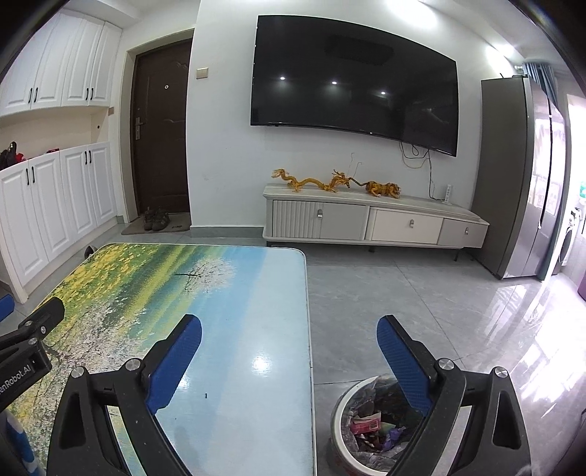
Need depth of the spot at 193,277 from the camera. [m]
Approx. 0.397 m
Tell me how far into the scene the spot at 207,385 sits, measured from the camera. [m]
Approx. 0.210 m
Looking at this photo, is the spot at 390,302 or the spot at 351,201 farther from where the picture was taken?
The spot at 351,201
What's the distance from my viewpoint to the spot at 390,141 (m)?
Approx. 1.342 m
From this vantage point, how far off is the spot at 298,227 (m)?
Approx. 1.324 m
